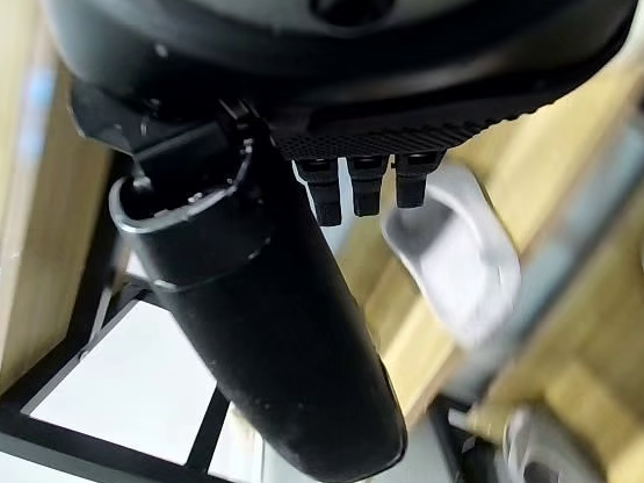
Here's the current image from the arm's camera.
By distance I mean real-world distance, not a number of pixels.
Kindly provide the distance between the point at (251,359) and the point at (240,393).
1.0 centimeters
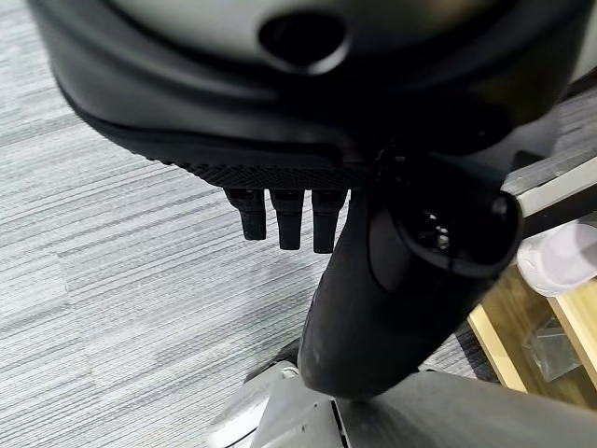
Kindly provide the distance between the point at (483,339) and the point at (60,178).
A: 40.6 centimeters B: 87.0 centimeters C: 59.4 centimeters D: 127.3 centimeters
B: 87.0 centimeters
